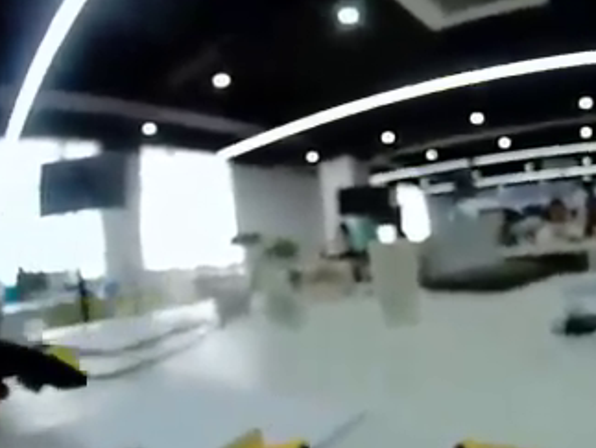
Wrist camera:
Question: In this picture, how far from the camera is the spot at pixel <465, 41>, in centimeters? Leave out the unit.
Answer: 332.7

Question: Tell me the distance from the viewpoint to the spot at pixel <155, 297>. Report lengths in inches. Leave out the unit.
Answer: 173.7

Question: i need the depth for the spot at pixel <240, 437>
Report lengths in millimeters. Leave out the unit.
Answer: 239

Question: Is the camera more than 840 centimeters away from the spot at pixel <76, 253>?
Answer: No

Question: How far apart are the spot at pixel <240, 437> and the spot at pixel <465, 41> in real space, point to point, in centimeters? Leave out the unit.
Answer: 401.0

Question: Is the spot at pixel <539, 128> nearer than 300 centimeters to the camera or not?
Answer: No

